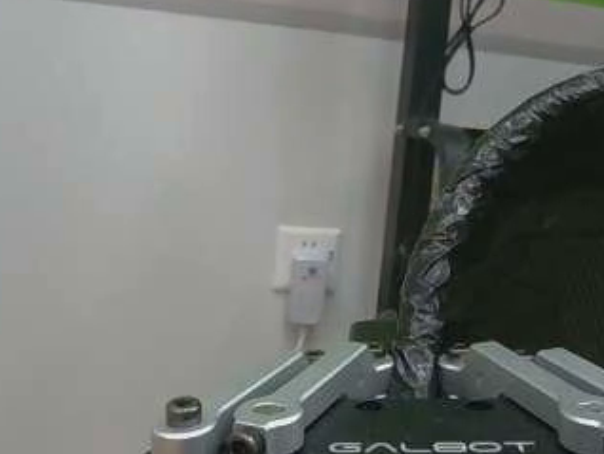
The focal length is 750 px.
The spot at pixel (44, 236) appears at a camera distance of 0.93 metres.
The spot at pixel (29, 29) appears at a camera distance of 0.88 metres.
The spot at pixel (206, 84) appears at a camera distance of 0.94 metres.
